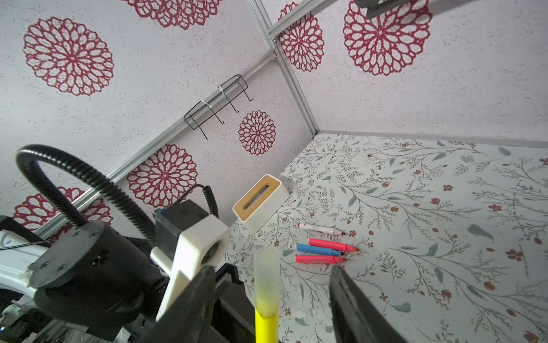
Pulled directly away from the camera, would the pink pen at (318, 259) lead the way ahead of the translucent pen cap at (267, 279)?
yes
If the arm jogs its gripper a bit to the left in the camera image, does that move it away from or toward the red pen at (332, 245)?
away from
